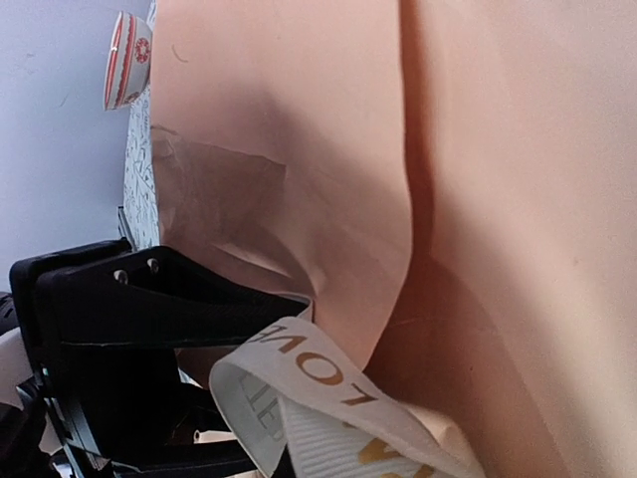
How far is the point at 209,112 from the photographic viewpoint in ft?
0.36

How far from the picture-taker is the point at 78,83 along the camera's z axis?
0.45 meters

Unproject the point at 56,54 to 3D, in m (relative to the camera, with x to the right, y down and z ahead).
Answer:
(-0.456, -0.315, 0.402)

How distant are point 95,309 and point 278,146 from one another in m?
0.07

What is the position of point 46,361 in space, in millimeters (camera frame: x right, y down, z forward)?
(-94, 43, 85)

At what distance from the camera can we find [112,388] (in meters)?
0.10

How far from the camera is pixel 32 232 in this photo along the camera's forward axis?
1.666 feet

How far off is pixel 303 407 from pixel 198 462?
6.5cm

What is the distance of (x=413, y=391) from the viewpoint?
3.95 inches

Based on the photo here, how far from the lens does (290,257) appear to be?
113 mm

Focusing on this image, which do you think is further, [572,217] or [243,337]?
[243,337]

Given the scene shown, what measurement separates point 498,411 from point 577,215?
0.06m

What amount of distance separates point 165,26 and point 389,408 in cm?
15.5

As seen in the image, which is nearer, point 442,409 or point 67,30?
point 442,409

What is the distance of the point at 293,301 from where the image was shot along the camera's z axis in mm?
111

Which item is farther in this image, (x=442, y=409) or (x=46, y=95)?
(x=46, y=95)

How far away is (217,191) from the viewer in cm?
12.0
